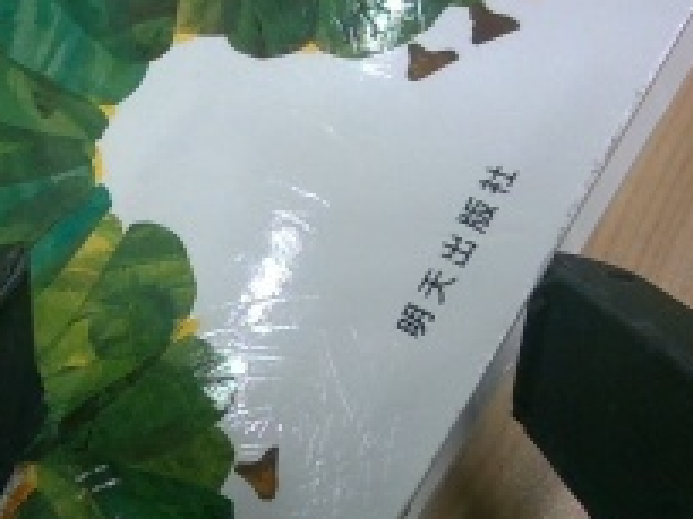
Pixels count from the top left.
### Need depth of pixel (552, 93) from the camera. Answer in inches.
~3.9 in

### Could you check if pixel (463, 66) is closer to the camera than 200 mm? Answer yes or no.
yes

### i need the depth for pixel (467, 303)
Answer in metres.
~0.093 m

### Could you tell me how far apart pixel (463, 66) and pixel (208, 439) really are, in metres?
~0.059 m

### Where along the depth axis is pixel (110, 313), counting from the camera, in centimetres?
~9.5 cm

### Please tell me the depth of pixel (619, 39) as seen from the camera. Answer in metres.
~0.101 m

